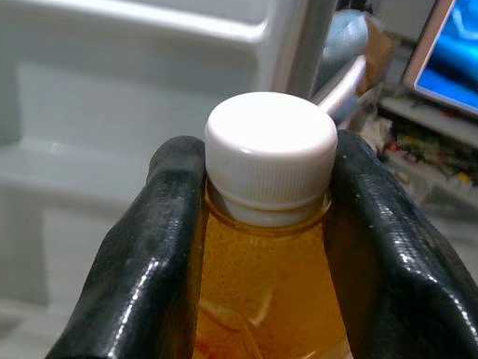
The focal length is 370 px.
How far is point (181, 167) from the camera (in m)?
0.075
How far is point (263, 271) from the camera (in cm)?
8.3
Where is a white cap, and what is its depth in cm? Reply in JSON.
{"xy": [272, 140], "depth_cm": 7.1}
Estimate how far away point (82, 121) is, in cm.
41.1
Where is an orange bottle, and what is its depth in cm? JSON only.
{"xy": [267, 307], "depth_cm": 9.0}
